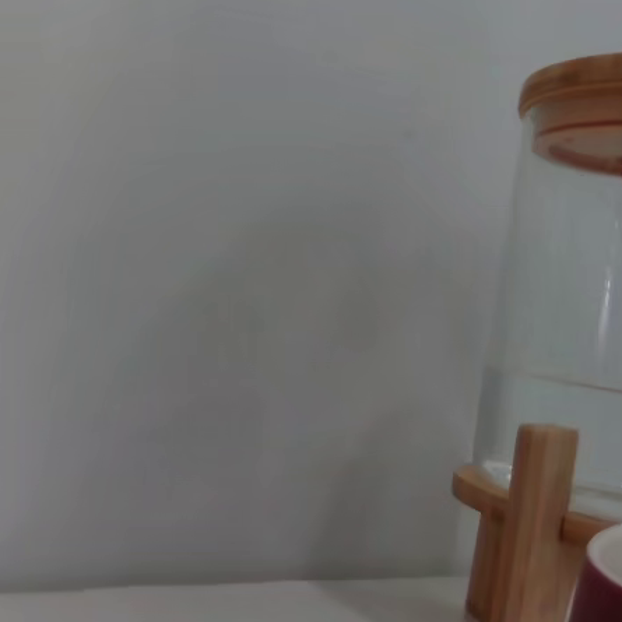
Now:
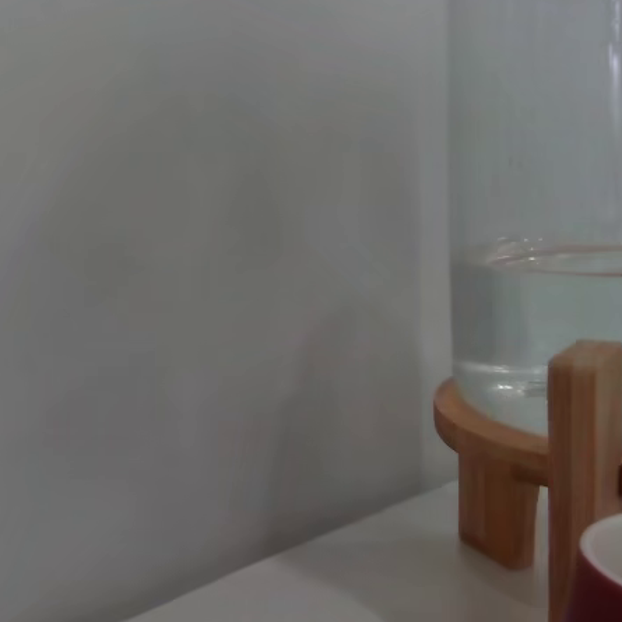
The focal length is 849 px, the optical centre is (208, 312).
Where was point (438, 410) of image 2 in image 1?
[456, 475]
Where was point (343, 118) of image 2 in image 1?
[433, 262]
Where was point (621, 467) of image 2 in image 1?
[563, 518]
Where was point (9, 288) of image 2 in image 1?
[168, 322]
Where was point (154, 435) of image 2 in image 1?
[242, 458]
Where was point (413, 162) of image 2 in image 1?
[485, 309]
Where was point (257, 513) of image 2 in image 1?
[307, 547]
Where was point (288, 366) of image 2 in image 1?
[354, 438]
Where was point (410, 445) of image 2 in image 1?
[444, 535]
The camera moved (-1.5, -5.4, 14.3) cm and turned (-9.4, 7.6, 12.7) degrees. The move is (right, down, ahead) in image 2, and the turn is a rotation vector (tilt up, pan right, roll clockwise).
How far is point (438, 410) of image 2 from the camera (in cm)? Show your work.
Match in image 1: (456, 475)
Lens distortion: small
With the camera's turn undone = (456, 475) rotated by (9.4, -7.6, -12.7) degrees = (349, 288)
Disparity in y = 288 - 410 = -122 px
Pixels from centre = 288 - 312 = -24 px
Depth = (focal length · move down - pixels from centre · move ahead) / disparity = (849 · (-5.4) - (-24) · 14.3) / (-122) = (-4584.6 - (-343.2)) / (-122) = -4241.4 / (-122) = 34.8 cm
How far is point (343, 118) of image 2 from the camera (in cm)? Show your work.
Match in image 1: (433, 262)
Lens distortion: small
With the camera's turn undone = (433, 262) rotated by (9.4, -7.6, -12.7) degrees = (289, 87)
Disparity in x = 289 - 343 = -54 px
Pixels from centre = 289 - 208 = 81 px
Depth = (focal length · move right - pixels from centre · move ahead) / disparity = (849 · (-1.5) - 81 · 14.3) / (-54) = (-1273.5 - 1158.3) / (-54) = -2431.8 / (-54) = 45.0 cm
